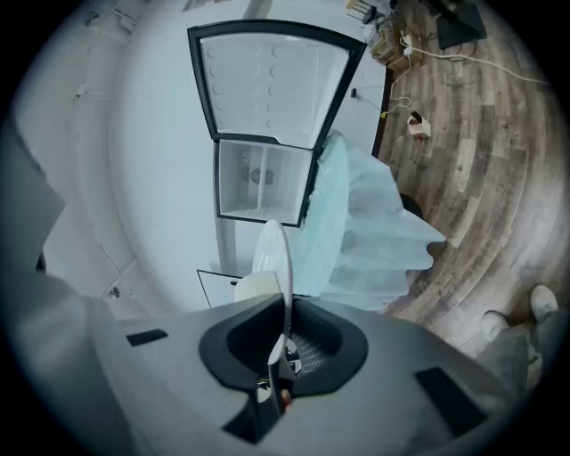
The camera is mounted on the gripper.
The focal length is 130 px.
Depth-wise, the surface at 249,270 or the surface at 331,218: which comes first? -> The surface at 331,218 is closer.
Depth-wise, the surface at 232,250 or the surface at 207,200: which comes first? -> The surface at 207,200 is closer.
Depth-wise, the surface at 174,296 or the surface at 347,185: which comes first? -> The surface at 347,185 is closer.
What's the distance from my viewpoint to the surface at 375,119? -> It's about 85.0cm away.
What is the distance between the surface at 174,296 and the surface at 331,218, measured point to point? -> Somewhere around 287.3cm.
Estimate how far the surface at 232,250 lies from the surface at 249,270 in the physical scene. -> I'd say 36.4cm.
